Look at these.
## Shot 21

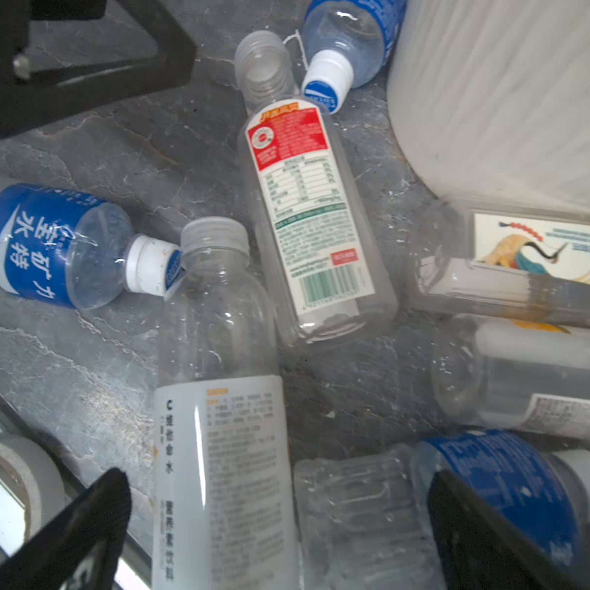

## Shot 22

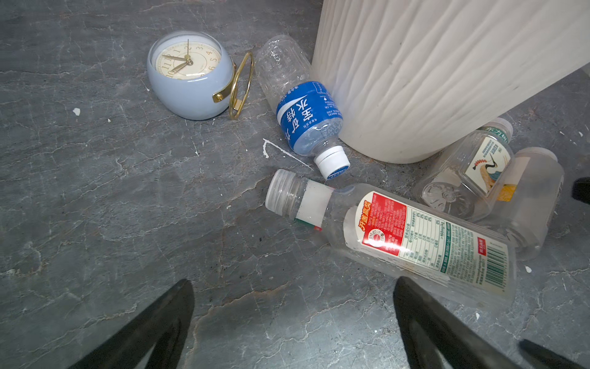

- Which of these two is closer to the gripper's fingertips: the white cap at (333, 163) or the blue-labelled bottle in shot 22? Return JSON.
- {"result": "white cap"}
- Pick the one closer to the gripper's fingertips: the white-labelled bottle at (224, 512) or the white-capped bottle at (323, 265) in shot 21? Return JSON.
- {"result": "white-labelled bottle"}
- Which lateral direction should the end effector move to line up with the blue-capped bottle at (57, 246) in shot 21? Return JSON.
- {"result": "left"}
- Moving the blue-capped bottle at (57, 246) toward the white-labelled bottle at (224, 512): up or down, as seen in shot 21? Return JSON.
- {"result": "down"}
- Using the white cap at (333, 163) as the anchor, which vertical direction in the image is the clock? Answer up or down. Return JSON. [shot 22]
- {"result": "up"}
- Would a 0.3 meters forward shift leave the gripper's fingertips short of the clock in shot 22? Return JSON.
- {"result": false}
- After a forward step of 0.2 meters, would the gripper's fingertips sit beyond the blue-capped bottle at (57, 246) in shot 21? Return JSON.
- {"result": true}
